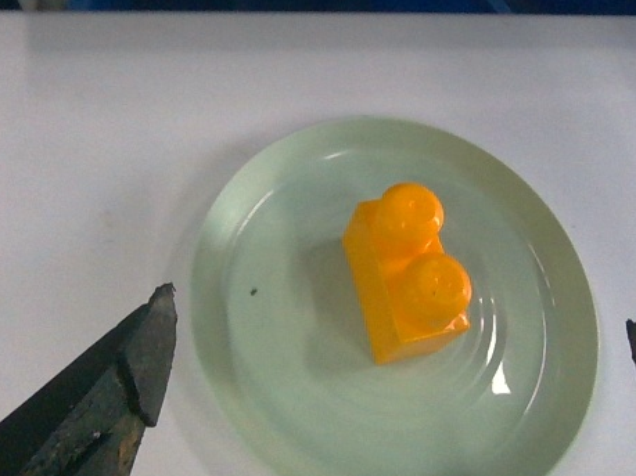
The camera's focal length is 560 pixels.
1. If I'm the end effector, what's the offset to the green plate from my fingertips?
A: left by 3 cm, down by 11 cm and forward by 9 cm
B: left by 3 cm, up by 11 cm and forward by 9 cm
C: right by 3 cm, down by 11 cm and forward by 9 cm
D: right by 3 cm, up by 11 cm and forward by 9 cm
A: left by 3 cm, down by 11 cm and forward by 9 cm
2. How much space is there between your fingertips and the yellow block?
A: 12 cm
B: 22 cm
A: 12 cm
